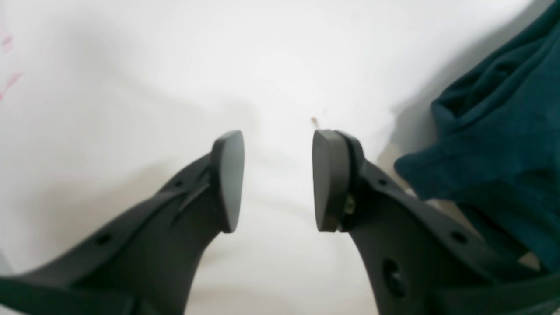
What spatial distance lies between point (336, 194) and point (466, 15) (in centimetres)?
15.8

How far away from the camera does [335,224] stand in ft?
0.299

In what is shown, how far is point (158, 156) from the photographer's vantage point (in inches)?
8.52

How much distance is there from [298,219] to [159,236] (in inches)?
6.01

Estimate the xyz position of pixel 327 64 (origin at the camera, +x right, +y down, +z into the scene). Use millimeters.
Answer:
(31, -70, 173)

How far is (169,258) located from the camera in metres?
0.071

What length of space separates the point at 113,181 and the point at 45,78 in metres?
0.111

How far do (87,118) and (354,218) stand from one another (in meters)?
0.253

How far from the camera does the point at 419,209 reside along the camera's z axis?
2.60 inches

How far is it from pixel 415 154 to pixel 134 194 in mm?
253

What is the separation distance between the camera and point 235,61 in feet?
0.602

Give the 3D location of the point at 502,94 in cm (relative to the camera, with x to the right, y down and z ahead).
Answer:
(14.2, -4.3, 15.3)

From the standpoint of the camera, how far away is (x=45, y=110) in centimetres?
22.5

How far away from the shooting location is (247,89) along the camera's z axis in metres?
0.187

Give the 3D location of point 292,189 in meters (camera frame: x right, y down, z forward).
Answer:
(0.006, 0.025, 0.201)

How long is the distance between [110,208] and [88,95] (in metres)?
0.111

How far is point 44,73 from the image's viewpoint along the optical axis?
0.706 feet

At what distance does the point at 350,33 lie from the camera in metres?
0.165
